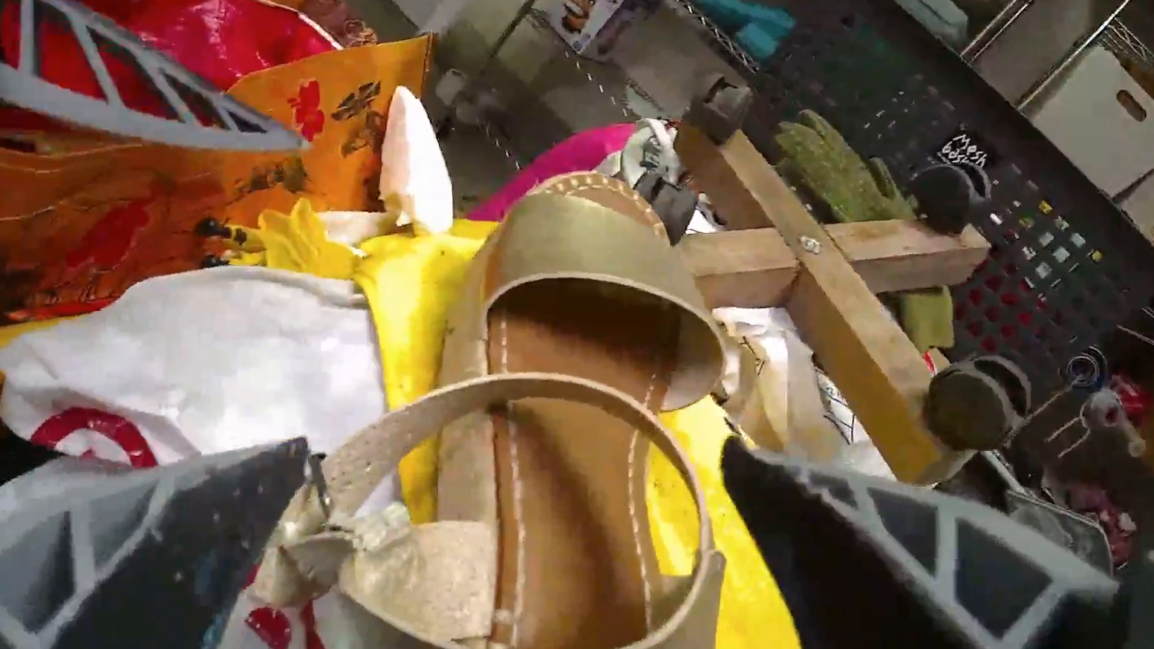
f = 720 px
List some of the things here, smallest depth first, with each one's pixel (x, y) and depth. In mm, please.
- wooden cross stand: [773, 251]; 462 mm
- green work glove: [852, 188]; 579 mm

